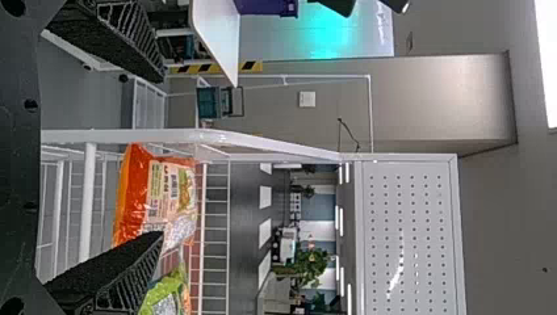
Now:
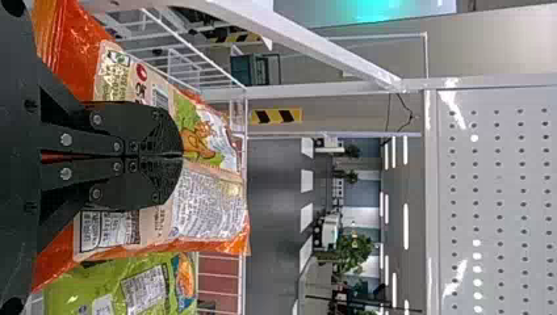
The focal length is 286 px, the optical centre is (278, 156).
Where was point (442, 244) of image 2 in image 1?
[366, 267]
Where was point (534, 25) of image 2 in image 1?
[451, 72]
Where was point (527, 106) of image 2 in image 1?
[416, 174]
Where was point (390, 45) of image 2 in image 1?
[341, 80]
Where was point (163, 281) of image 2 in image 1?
[174, 305]
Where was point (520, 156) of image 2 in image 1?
[412, 207]
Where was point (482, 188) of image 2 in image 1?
[390, 228]
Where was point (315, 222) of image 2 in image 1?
[274, 237]
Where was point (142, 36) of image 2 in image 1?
[110, 68]
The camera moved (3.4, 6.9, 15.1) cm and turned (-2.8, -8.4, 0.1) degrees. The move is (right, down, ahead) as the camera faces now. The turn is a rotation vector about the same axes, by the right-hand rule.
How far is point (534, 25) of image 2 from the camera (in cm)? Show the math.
Same point in image 1: (451, 72)
Lens distortion: small
Without the rotation = (451, 72) rotated by (2.8, 8.4, -0.1) degrees = (518, 46)
Parallax in y = 46 - 25 = 21 px
Pixels from centre = 46 - 156 = -110 px
Depth = (focal length * move down - pixels from centre * move ahead) / parallax = (286 * 6.9 - (-110) * 15.1) / 21 = (1973.4 - (-1661)) / 21 = 3634.4 / 21 = 173.1 cm
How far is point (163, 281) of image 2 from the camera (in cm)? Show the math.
Same point in image 1: (174, 305)
Lens distortion: small
Without the rotation = (174, 305) rotated by (2.8, 8.4, -0.1) degrees = (221, 282)
Parallax in x = 221 - 163 = 58 px
Pixels from centre = 221 - 278 = -57 px
Depth = (focal length * move right - pixels from centre * move ahead) / parallax = (286 * 3.4 - (-57) * 15.1) / 58 = (972.4 - (-860.7)) / 58 = 1833.1 / 58 = 31.6 cm
